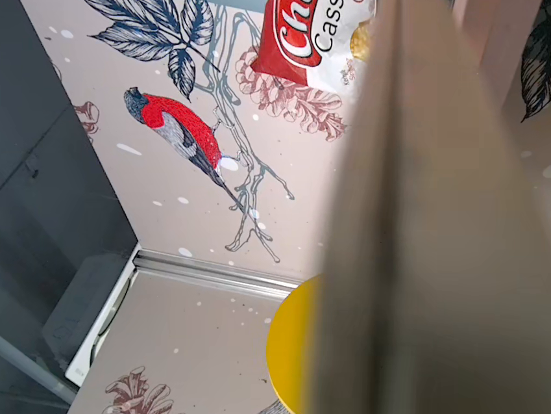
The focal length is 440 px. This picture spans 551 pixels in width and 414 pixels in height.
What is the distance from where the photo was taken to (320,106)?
2.140 feet

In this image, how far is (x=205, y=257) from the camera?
3.238 ft

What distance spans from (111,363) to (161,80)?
51.1 centimetres

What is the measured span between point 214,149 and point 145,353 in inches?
16.21

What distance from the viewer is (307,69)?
482 millimetres

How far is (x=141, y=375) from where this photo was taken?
0.894 metres

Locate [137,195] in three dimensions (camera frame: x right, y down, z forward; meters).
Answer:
(-0.233, -0.013, 0.904)

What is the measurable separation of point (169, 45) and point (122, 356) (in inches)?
21.83

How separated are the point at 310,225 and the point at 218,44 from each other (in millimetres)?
324

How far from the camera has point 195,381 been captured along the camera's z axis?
2.865 feet

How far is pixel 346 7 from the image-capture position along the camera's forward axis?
1.432 ft

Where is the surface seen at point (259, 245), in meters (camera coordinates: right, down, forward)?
(-0.023, 0.074, 0.911)

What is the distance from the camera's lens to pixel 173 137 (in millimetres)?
775

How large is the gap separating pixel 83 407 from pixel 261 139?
55.7cm

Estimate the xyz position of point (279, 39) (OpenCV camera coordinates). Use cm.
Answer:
(1.1, -15.6, 48.0)

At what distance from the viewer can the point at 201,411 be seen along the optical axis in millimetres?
839

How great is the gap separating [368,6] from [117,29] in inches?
14.52

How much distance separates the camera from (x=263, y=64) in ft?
1.687

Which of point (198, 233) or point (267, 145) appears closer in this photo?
point (267, 145)
